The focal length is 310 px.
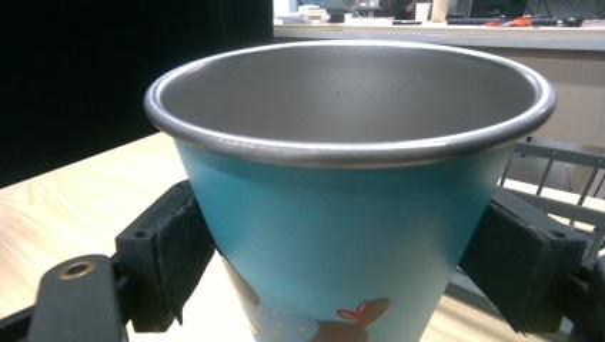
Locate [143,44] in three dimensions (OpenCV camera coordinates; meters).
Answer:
(-0.578, -0.466, 1.126)

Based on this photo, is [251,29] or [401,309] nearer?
[401,309]

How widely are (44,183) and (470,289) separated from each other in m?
0.524

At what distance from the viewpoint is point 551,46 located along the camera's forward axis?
1130 millimetres

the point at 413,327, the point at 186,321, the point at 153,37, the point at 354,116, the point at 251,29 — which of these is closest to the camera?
the point at 413,327

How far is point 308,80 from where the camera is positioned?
113 mm

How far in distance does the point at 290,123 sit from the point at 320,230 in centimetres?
7.2

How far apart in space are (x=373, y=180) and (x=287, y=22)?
1899mm

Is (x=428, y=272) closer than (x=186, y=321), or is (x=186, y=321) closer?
(x=428, y=272)

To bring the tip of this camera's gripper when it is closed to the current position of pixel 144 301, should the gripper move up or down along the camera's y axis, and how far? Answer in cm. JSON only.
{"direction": "down", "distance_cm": 2.1}

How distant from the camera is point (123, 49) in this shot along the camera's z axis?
104.9cm

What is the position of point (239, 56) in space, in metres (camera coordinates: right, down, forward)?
(-0.019, -0.036, 0.096)

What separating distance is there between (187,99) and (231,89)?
1.8 centimetres

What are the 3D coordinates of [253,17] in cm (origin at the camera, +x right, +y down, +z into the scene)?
(-21.2, -68.3, 136.5)

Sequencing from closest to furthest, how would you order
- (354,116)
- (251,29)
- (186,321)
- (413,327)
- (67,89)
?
(413,327)
(354,116)
(186,321)
(67,89)
(251,29)

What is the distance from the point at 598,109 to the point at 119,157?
62.63 inches

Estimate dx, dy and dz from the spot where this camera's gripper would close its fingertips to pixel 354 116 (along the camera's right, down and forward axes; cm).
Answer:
(1.1, -2.9, 0.4)

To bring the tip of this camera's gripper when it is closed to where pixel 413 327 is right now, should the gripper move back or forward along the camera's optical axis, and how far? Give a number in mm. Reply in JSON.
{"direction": "back", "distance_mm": 39}

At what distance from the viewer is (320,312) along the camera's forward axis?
6.4 centimetres

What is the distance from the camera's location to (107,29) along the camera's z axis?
0.982 meters

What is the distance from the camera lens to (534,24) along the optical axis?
130.0 cm

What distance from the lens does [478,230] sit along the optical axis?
8.1 centimetres

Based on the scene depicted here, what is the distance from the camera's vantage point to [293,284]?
0.061 metres

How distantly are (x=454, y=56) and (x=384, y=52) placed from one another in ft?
0.072

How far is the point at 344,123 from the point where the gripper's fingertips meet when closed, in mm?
29

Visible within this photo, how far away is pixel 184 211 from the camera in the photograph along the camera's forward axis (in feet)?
0.252

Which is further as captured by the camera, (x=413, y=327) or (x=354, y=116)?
(x=354, y=116)
